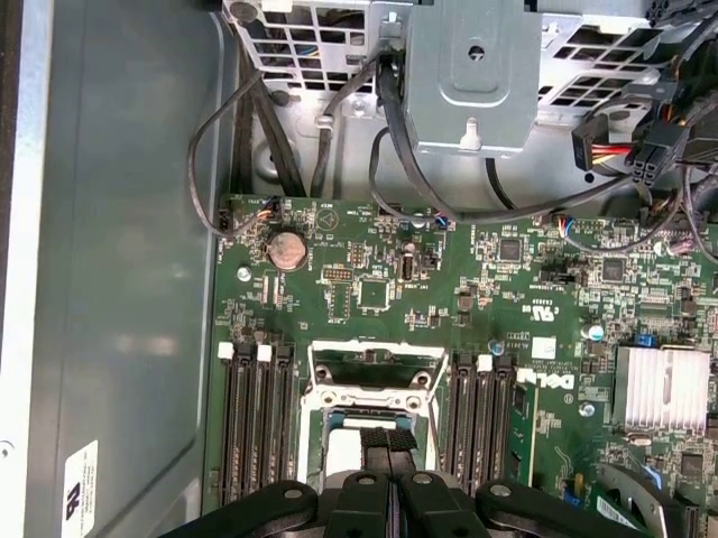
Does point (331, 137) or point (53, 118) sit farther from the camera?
Point (331, 137)
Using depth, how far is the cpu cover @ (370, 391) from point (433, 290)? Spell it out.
Six centimetres
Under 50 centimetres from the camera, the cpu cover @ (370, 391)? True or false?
True
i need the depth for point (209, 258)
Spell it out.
Twenty-four centimetres
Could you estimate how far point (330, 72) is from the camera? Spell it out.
Twenty-three centimetres
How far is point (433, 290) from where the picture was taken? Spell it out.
Twenty-five centimetres
